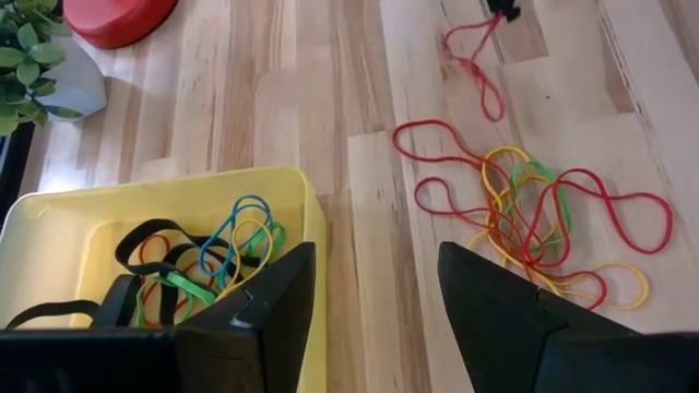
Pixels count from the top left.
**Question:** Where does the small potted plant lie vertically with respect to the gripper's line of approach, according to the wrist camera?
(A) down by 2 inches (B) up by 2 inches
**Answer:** B

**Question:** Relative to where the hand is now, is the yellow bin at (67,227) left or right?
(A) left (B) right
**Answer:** A

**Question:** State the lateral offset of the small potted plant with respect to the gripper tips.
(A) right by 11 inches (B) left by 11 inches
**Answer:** B

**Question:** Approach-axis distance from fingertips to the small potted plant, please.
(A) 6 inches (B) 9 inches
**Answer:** B

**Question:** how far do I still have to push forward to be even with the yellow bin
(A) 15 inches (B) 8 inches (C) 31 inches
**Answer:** B

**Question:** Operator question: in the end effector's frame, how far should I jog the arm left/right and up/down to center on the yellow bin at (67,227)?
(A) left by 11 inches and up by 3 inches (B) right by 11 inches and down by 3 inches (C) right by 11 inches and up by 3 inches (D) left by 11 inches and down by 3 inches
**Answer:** D

